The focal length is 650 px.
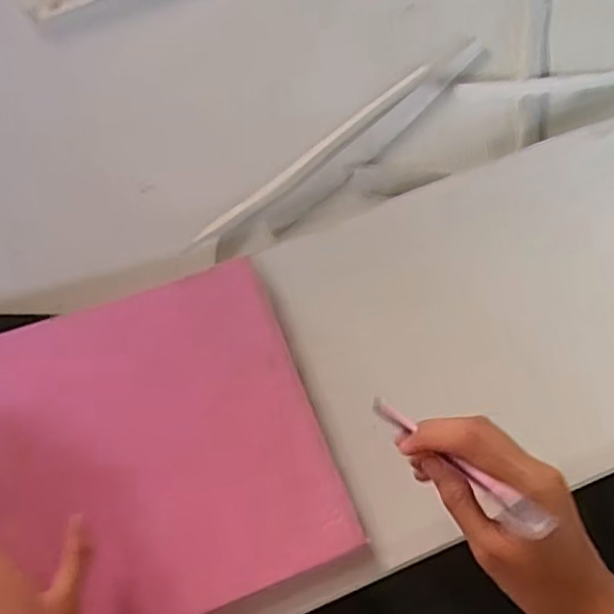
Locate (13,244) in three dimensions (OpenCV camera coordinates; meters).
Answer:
(-0.274, -0.058, 0.607)

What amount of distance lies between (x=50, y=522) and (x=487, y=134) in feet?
1.465

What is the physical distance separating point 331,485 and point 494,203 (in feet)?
0.836

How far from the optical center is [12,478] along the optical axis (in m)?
0.376

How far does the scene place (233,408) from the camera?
1.402 feet

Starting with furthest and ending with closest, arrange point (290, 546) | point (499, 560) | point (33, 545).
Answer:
1. point (290, 546)
2. point (33, 545)
3. point (499, 560)

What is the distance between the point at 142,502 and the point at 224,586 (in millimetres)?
70

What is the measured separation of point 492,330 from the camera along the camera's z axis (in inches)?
18.80

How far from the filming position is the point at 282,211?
0.532 m

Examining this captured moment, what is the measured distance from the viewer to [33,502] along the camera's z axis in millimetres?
371

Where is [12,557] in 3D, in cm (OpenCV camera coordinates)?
(-15.9, 13.5, 34.9)

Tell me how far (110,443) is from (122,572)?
0.076 meters

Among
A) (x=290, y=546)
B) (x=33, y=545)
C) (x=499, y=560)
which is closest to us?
(x=499, y=560)

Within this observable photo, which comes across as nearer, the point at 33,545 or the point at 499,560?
the point at 499,560

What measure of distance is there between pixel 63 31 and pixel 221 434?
430 millimetres

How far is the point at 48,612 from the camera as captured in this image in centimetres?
34.3

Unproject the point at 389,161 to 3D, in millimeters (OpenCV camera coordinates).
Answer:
(70, -123, 553)

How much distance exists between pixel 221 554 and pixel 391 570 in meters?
0.104

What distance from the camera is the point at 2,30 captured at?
593mm

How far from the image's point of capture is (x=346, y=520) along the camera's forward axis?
403mm

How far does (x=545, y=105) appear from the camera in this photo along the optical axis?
56.7 centimetres

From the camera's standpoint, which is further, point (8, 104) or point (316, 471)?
point (8, 104)

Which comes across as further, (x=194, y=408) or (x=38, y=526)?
(x=194, y=408)
